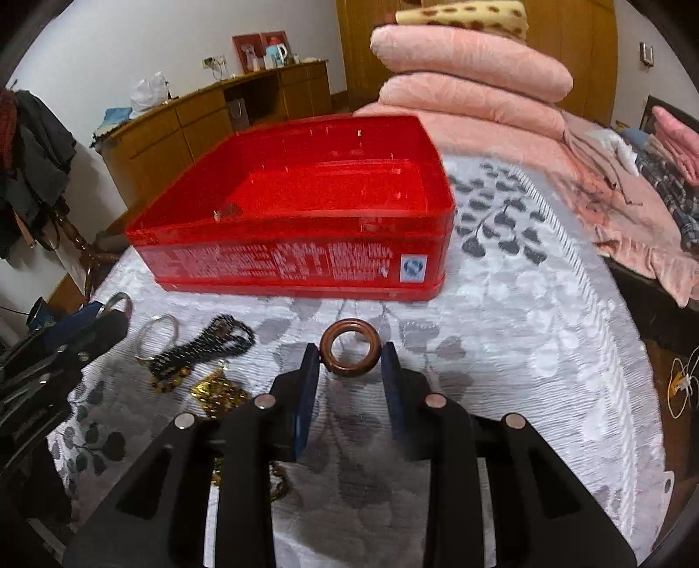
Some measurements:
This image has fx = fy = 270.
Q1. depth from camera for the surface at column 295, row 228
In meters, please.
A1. 0.140m.

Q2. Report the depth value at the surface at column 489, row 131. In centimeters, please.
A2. 59.3cm.

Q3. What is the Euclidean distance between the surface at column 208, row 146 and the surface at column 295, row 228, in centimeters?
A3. 172.1cm.

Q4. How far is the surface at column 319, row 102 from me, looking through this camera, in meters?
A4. 2.182m.

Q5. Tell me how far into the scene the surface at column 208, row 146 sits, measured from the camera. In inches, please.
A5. 53.3in.

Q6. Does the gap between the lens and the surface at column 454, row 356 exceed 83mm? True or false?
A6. True.

